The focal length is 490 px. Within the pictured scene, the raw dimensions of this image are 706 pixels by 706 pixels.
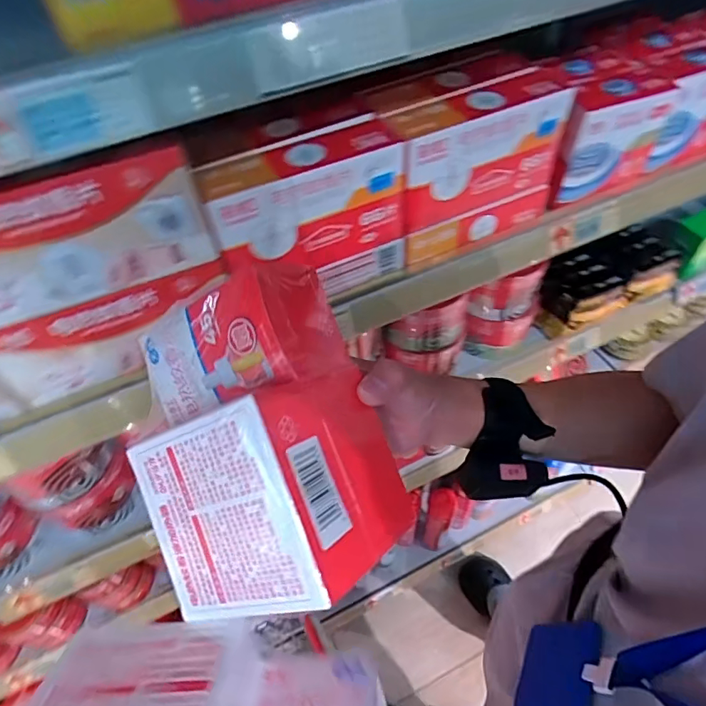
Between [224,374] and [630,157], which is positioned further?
[630,157]

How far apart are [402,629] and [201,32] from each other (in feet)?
4.782

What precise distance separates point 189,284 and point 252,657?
11.57 inches

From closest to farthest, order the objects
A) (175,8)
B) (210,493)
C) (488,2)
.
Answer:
1. (210,493)
2. (175,8)
3. (488,2)

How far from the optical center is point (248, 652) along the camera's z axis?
0.282 m

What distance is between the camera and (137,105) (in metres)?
0.305

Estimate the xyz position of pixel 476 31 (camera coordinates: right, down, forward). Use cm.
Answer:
(10.6, -27.7, 42.3)

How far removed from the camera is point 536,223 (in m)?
0.579

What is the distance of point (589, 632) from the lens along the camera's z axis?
1.134 ft

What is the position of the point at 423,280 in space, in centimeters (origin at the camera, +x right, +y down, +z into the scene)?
(8.1, -8.2, 55.9)

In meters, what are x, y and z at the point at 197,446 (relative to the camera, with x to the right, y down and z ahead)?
(-0.077, 0.046, 0.243)

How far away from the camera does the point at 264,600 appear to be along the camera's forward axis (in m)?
0.232

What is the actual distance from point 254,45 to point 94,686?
375 mm

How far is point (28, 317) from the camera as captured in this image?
1.309ft

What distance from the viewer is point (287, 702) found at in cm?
25.7

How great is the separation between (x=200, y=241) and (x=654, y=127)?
503 mm

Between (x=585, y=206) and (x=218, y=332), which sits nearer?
(x=218, y=332)

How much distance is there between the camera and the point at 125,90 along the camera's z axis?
0.299m

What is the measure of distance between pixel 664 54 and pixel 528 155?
231 millimetres

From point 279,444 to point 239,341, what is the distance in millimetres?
65

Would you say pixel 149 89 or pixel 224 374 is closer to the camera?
pixel 224 374

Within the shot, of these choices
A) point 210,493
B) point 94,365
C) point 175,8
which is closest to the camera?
point 210,493

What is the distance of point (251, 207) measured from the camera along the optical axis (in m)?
0.413
